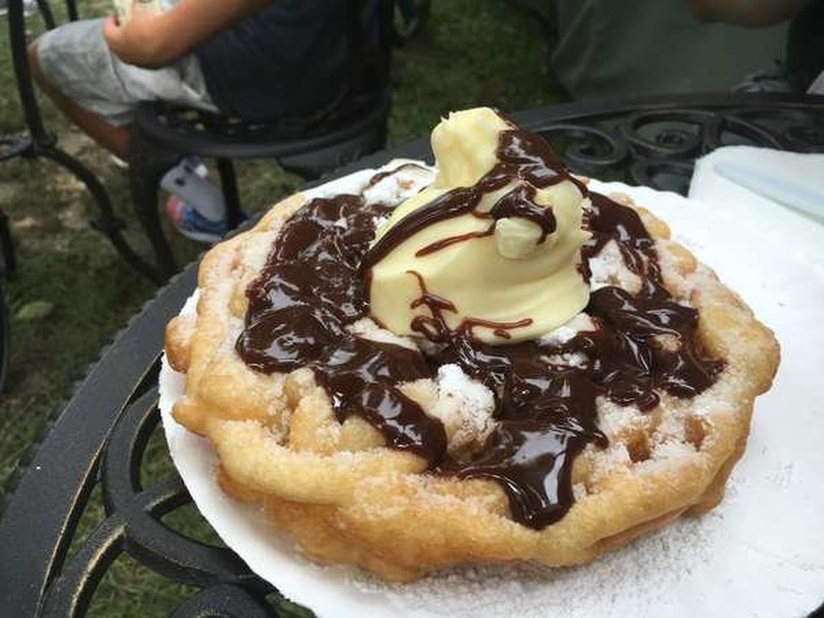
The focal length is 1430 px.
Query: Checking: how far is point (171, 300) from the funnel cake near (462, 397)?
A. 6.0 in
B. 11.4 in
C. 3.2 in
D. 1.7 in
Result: A
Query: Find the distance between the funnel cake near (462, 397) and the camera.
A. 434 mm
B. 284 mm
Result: A
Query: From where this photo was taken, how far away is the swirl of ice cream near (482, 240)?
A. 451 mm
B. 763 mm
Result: A
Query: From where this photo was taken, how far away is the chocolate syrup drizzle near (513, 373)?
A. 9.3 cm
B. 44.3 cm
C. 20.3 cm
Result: B
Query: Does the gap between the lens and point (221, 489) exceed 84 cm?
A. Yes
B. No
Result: B
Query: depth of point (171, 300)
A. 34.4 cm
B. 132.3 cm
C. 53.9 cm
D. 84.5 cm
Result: C
